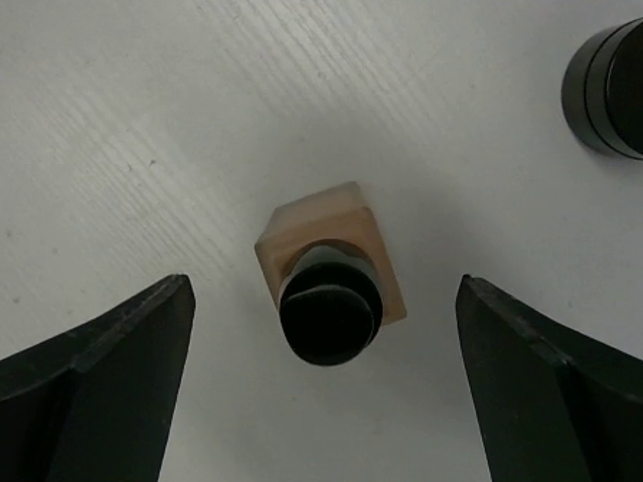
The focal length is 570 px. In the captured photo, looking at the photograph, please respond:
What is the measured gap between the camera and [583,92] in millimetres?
179

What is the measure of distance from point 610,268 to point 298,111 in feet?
0.420

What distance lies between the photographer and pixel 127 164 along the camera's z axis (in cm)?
20.1

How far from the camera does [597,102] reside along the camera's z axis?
0.172m

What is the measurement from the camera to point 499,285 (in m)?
0.210

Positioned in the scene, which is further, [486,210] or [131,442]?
[486,210]

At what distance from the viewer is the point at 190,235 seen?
20.6 centimetres

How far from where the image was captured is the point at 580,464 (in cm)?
7.8

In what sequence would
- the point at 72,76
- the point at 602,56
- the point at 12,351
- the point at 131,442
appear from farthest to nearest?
the point at 12,351 > the point at 72,76 > the point at 602,56 > the point at 131,442

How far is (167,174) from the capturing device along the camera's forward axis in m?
0.202

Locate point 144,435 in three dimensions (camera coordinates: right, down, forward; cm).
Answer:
(-3.6, 3.9, 11.6)

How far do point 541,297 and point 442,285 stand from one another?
1.47 inches

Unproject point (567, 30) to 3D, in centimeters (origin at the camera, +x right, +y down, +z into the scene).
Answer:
(8.5, -7.3, 19.1)

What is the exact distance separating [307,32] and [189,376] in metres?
0.133

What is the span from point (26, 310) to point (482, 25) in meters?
0.195

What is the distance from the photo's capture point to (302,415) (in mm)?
221

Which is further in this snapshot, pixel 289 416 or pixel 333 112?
pixel 289 416

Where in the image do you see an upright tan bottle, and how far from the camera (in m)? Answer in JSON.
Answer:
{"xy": [330, 245], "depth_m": 0.133}
